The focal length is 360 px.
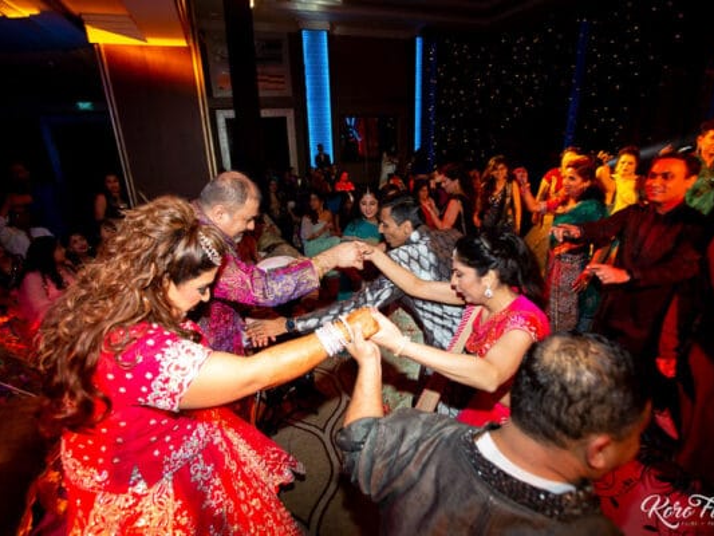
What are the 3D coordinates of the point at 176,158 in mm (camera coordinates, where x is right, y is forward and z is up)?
(-3439, 6866, 2077)

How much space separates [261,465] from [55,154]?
1206 centimetres

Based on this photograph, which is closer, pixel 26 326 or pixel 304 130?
pixel 26 326

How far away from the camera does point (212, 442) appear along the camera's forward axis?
171cm

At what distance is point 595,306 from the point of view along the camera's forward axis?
422cm

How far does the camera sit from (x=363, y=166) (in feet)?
44.9

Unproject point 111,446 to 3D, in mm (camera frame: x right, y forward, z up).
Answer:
(-915, 1347, -668)

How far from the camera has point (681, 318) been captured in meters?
3.18

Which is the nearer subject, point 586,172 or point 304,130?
point 586,172

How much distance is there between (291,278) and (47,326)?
1227 millimetres

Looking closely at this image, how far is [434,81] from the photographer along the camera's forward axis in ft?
42.5

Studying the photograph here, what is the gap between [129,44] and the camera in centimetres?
614

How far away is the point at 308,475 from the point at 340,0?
1184 centimetres

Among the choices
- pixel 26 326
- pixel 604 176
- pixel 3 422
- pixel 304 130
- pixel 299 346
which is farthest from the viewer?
pixel 304 130

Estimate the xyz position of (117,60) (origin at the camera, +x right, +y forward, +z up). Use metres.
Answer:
(-4.08, 6.15, 3.53)

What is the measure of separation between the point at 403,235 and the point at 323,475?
197cm

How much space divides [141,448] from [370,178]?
1294 cm

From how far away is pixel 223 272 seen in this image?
217 cm

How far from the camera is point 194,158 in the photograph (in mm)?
6991

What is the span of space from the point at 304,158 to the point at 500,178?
8.13m

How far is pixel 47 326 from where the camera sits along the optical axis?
55.3 inches

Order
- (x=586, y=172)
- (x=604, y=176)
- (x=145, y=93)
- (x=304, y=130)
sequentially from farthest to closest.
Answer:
(x=304, y=130)
(x=145, y=93)
(x=604, y=176)
(x=586, y=172)

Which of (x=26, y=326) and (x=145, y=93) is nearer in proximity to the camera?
(x=26, y=326)
